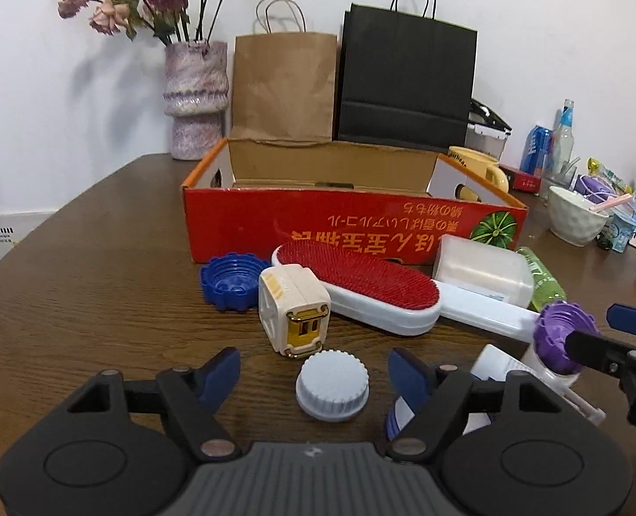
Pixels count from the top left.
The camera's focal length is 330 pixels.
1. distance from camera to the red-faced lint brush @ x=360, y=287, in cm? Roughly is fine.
22 cm or so.
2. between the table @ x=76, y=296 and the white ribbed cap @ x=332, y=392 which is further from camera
My answer is the table.
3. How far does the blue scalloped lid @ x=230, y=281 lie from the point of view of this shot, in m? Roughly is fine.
Approximately 0.22 m.
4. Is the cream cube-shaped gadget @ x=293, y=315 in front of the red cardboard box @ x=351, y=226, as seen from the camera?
yes
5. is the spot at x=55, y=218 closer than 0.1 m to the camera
no
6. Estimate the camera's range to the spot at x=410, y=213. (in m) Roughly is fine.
The camera is 0.27 m from the spot at x=410, y=213.
